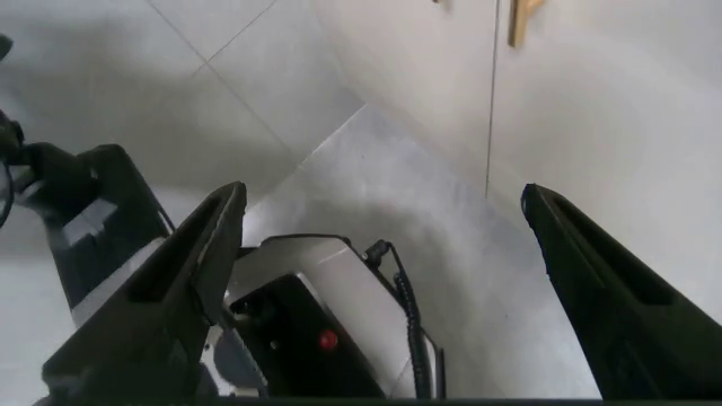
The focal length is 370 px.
The distance from the camera to the surface at (93, 267) is 0.539 meters.
Weighing the surface at (253, 120) against the surface at (344, 35) for camera distance, the nearer is the surface at (344, 35).
Looking through the camera, the surface at (21, 103) is about 0.539 meters away.
The distance from the camera to the surface at (434, 178) is 0.858 meters.
Given the surface at (406, 217) and the surface at (540, 335), the farther one from the lens is the surface at (406, 217).
The surface at (540, 335) lies at a distance from the surface at (93, 267) of about 0.769 meters.
